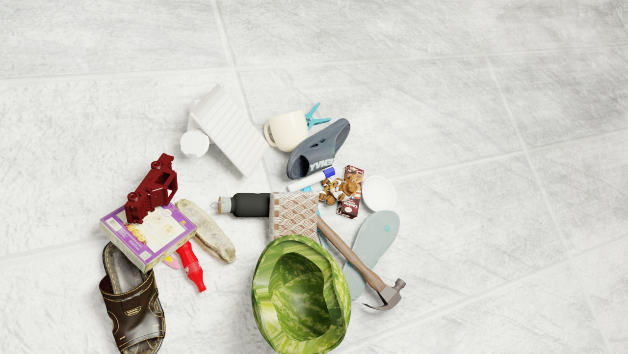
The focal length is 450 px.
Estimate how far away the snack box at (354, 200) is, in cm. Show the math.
Opposite edges: (355, 167), (346, 217)
Physical size ≈ 14.1 cm
Size in pixels = √((355 − 346)² + (217 − 167)²) = 51 px
Depth = focal length × physical size / size in pixels = 450 × 14.1 / 51 = 124.4 cm
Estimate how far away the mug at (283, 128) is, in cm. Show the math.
Opposite edges: (263, 131), (308, 131)
Physical size ≈ 12.1 cm
Size in pixels = 308 − 263 = 45 px
Depth = focal length × physical size / size in pixels = 450 × 12.1 / 45 = 121.0 cm
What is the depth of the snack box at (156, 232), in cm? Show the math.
Opposite edges: (121, 206), (169, 255)
Physical size ≈ 14.8 cm
Size in pixels = √((169 − 121)² + (255 − 206)²) = 69 px
Depth = focal length × physical size / size in pixels = 450 × 14.8 / 69 = 96.5 cm
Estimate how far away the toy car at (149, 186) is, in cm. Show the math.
Opposite edges: (173, 159), (127, 221)
Physical size ≈ 16.9 cm
Size in pixels = √((173 − 127)² + (221 − 159)²) = 77 px
Depth = focal length × physical size / size in pixels = 450 × 16.9 / 77 = 98.8 cm
